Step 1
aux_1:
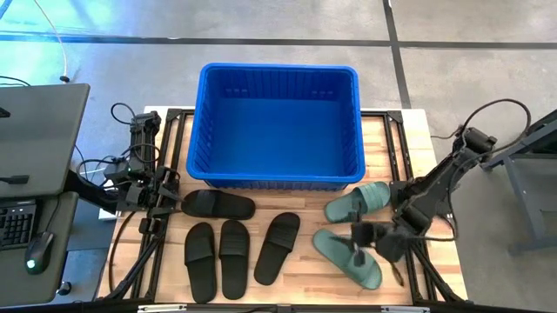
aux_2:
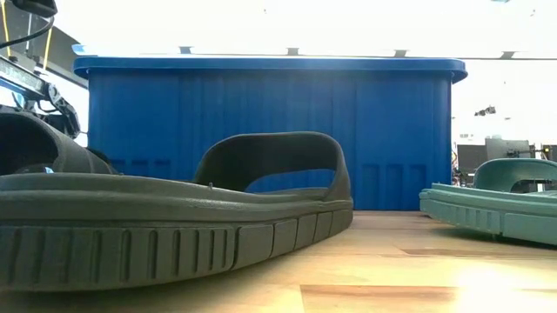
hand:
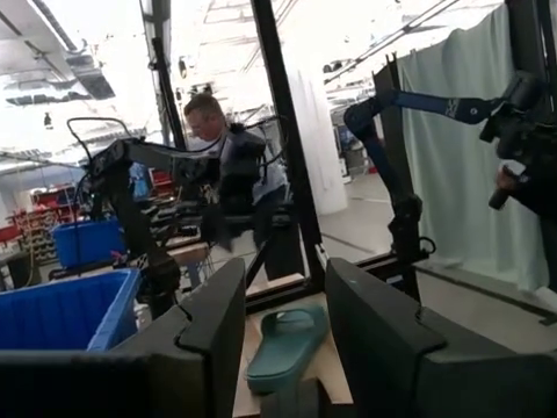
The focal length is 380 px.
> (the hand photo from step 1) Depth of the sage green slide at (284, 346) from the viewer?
The sage green slide at (284, 346) appears at a camera distance of 63.1 cm.
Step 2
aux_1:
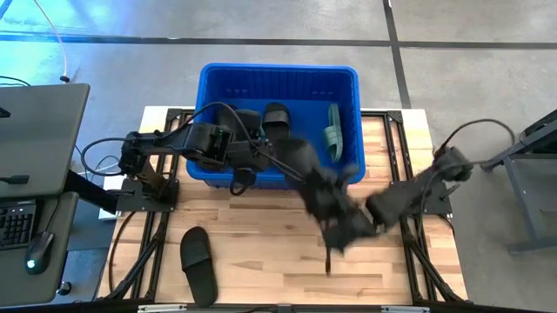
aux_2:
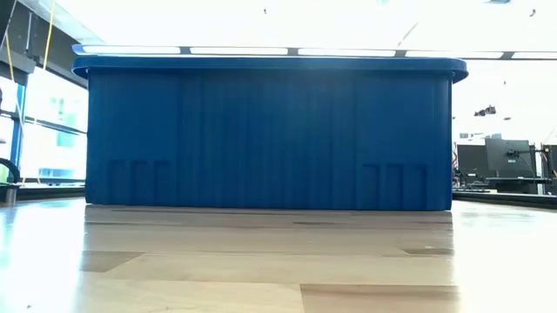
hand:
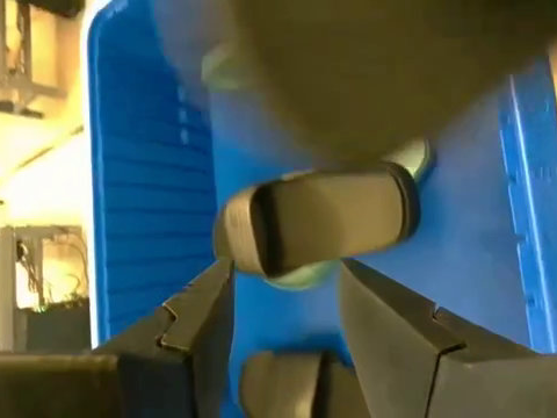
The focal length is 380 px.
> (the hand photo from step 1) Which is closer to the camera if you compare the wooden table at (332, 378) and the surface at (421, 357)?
Measured from the camera, the closer of the wooden table at (332, 378) and the surface at (421, 357) is the surface at (421, 357).
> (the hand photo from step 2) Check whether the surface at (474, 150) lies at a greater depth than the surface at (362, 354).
Yep
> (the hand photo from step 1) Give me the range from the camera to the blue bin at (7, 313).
Relative to the camera, the blue bin at (7, 313) sits at a depth of 54.0 cm.
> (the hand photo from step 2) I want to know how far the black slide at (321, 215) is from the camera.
The black slide at (321, 215) is at a depth of 40.0 cm.
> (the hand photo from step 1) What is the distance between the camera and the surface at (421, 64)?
The distance from the camera to the surface at (421, 64) is 331.3 cm.
